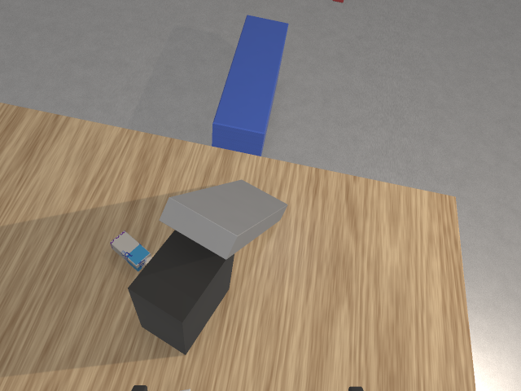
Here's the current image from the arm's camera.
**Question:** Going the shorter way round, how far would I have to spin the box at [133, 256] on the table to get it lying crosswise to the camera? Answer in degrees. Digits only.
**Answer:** 39

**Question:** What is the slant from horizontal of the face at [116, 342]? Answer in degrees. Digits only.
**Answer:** 0

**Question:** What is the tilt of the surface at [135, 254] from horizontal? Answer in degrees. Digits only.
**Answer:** 0

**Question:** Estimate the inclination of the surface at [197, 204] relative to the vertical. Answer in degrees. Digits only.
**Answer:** 46

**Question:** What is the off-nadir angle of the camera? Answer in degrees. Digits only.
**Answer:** 34

